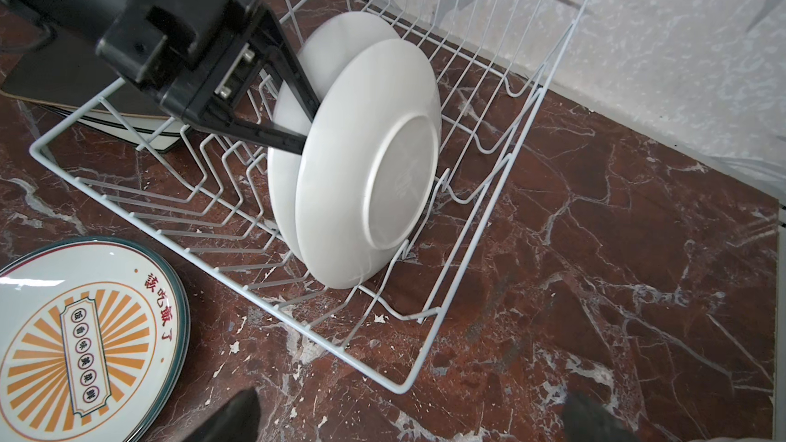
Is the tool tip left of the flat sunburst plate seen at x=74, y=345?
no

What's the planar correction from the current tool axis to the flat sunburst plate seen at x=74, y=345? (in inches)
The sideways and vertical offset from the gripper's axis to the flat sunburst plate seen at x=74, y=345 is 11.8 inches left and 5.0 inches down.

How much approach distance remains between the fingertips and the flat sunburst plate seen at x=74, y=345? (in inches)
The axial distance from the jaws to the flat sunburst plate seen at x=74, y=345 is 5.8 inches.

